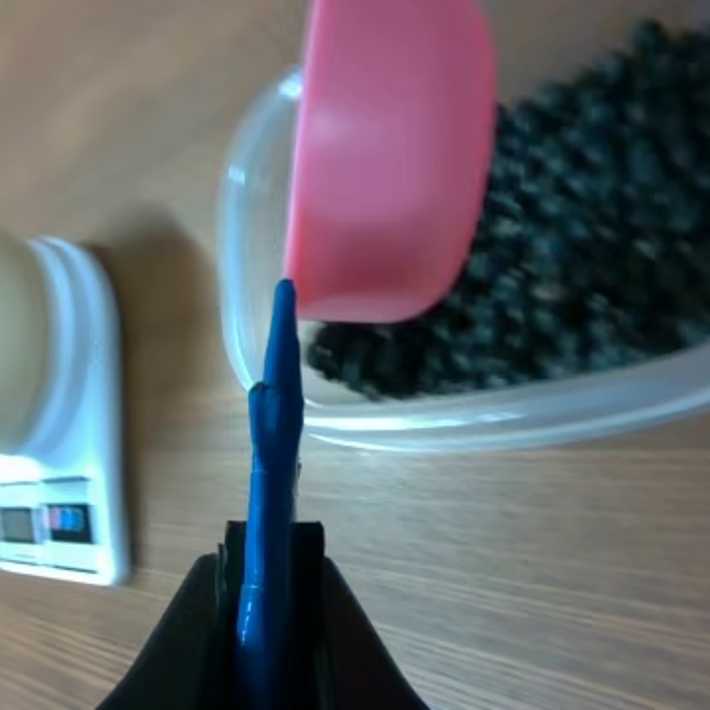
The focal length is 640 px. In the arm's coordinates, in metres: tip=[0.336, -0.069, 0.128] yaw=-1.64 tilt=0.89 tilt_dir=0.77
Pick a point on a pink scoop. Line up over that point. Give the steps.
Pink scoop: at (397, 111)
Spot straight below the gripper: (583, 507)
Gap right in the picture ≈ 0.008 m (measured in the arm's xy plane; from this camera angle, the point appears left of the landing spot)
Gap up in the picture ≈ 0.082 m
Picture right, in the arm's axes = (cos(yaw), sin(yaw)) = (cos(-1.64), sin(-1.64)) = (-0.069, -0.998)
Picture up, in the arm's axes = (-sin(yaw), cos(yaw)) = (0.998, -0.069)
Move = gap right * picture right + gap up * picture up = 0.008 * (-0.069, -0.998) + 0.082 * (0.998, -0.069) = (0.081, -0.014) m
Target = tip + move = (0.336, -0.069) + (0.081, -0.014) = (0.417, -0.083) m
Distance to move = sqrt(0.081^2 + (-0.014)^2) = 0.082 m
Lined up before the move (within 0.02 m)? 0.082 >= 0.02, so no
